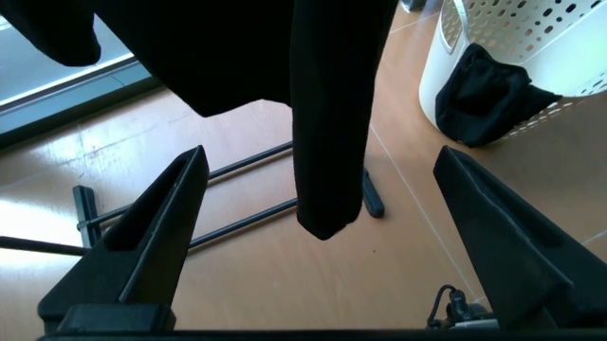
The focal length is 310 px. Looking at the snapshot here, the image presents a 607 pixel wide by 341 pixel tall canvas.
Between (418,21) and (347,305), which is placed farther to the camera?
(418,21)

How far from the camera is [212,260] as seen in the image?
32.76 inches

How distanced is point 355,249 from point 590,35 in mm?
754

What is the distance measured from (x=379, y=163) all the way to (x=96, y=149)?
0.879 meters

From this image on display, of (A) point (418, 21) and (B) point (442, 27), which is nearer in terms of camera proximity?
(B) point (442, 27)

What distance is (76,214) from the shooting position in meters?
0.882

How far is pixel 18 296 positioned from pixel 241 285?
0.599 meters

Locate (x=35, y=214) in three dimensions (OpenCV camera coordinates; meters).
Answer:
(-0.777, 0.125, 0.886)

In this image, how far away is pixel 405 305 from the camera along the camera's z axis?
779 mm

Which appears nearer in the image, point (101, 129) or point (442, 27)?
point (442, 27)

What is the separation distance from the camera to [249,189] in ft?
2.972

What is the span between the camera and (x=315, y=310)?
780 millimetres

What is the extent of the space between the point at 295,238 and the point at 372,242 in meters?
0.209

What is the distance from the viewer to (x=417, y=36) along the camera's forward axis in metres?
1.069

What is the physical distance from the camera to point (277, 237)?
85.3 cm

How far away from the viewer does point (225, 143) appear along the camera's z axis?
95.5cm

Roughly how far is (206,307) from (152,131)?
1.843 feet

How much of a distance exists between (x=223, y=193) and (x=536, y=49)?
958 millimetres

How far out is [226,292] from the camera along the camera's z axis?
0.799 metres

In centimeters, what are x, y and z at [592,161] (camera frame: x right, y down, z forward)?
(84.5, -3.0, 90.2)

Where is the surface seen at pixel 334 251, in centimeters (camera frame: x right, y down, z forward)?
(8.4, 21.5, 83.5)
